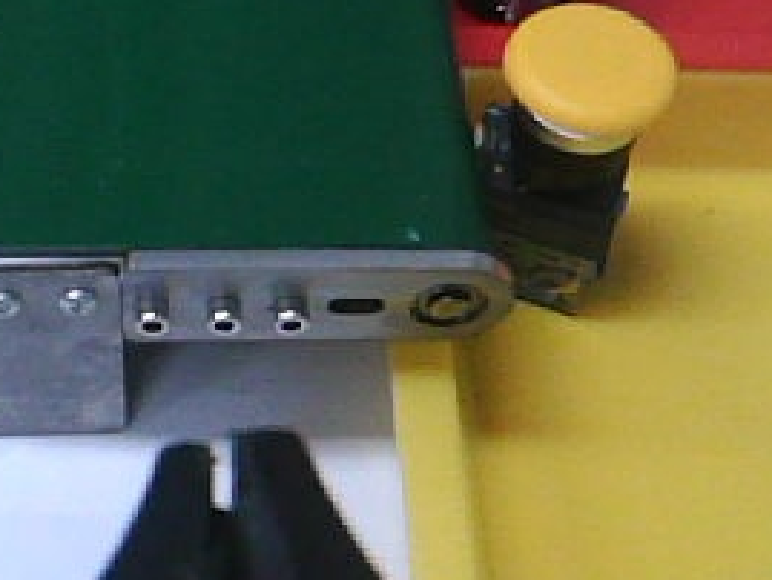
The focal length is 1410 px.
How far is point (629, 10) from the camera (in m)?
0.432
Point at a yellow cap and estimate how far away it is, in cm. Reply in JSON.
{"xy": [592, 73], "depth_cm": 31.1}
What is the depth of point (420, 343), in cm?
32.3
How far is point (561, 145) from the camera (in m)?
0.313
